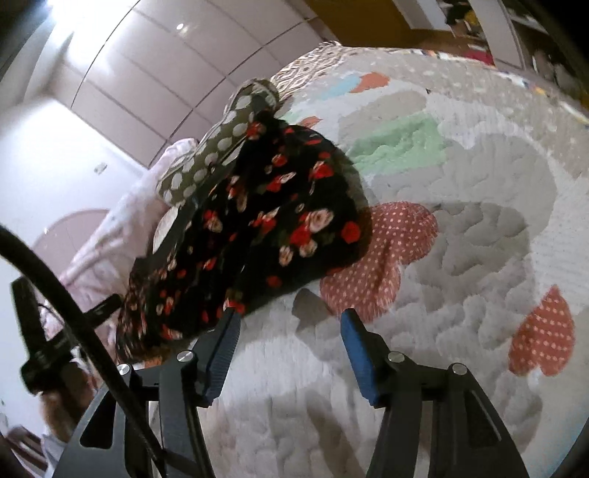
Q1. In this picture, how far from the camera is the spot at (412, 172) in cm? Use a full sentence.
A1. The scene depth at the spot at (412, 172) is 15.1 centimeters.

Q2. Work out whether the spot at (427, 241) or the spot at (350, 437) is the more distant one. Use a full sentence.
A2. Looking at the spot at (427, 241) and the spot at (350, 437), the one further back is the spot at (427, 241).

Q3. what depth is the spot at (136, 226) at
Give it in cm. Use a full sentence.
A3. Seen from the camera, the spot at (136, 226) lies at a depth of 63.7 centimeters.

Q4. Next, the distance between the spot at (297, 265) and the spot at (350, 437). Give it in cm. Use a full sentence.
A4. The spot at (350, 437) lies at a distance from the spot at (297, 265) of about 11.2 centimeters.

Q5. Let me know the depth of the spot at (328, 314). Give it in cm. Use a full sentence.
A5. The estimated depth of the spot at (328, 314) from the camera is 14.5 centimeters.

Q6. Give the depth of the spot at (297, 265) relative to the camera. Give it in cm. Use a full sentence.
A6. The spot at (297, 265) lies at roughly 14.3 centimeters from the camera.

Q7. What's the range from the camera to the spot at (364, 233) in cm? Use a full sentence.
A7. The depth of the spot at (364, 233) is 15.7 centimeters.

